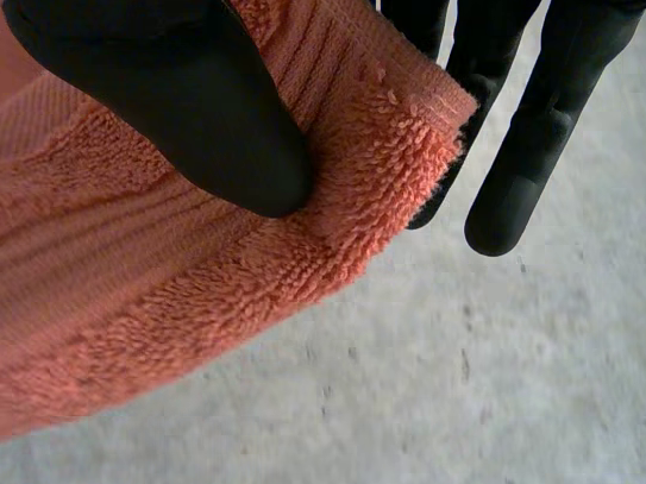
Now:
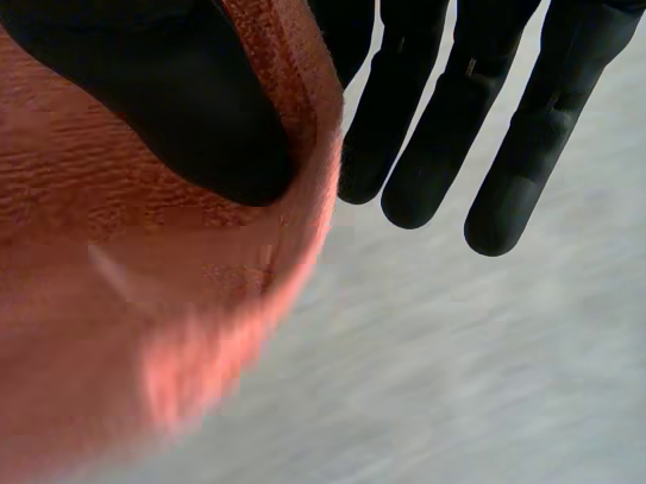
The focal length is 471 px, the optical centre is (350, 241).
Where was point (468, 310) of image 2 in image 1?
[407, 444]
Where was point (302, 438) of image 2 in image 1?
out of view
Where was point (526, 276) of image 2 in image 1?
[465, 402]
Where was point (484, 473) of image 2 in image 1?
out of view
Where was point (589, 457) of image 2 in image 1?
out of view
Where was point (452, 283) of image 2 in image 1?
[389, 414]
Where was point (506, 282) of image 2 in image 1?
[445, 410]
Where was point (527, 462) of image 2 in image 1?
out of view
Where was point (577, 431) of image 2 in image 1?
out of view
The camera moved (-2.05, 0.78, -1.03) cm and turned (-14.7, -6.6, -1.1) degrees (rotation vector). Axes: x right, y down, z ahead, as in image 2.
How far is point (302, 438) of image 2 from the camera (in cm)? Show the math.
Same point in image 1: out of view, so can't triangulate
Depth by eye ~ 59.1 cm
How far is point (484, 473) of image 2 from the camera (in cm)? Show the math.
Same point in image 1: out of view, so can't triangulate
Depth by eye ~ 66.6 cm
